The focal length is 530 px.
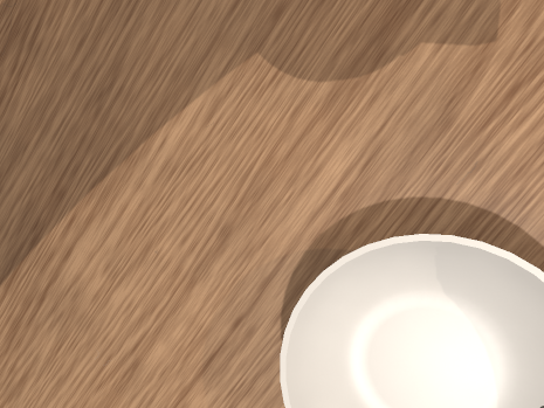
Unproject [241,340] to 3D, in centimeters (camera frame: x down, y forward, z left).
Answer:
(7.5, 29.2, 1.7)

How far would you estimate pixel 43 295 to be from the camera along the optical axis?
322mm

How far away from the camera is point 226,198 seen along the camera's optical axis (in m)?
0.29

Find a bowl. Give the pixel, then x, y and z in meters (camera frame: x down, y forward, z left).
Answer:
[435,360], at (0.075, 0.263, -0.078)

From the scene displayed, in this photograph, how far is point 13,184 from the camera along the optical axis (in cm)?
32.0

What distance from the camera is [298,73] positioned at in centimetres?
26.9

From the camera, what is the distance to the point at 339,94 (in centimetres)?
26.5

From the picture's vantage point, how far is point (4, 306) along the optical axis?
33.1cm

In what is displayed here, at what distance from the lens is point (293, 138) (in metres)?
0.27

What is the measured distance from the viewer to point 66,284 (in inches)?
12.50
